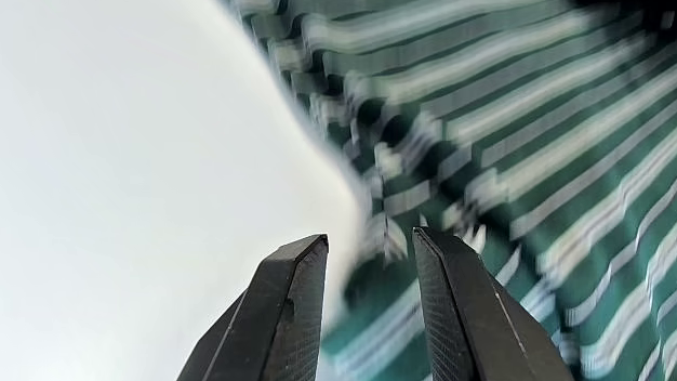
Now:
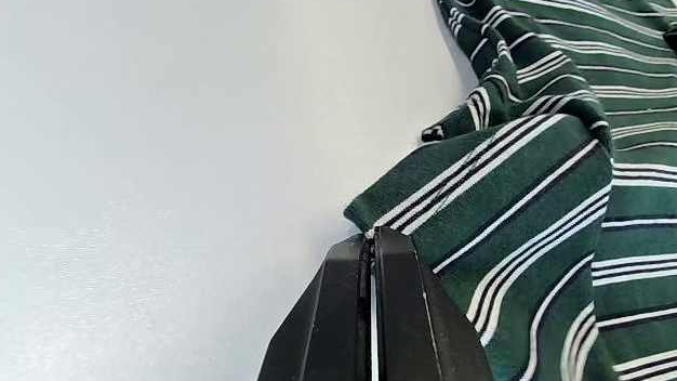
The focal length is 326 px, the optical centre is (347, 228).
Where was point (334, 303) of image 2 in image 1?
on the gripper
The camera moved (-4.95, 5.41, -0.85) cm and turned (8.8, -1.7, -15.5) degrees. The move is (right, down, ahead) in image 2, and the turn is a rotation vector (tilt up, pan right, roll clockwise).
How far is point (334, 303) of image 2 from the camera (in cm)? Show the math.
Same point in image 1: it moves with the camera, so can't triangulate
Estimated depth ≈ 6.5 cm
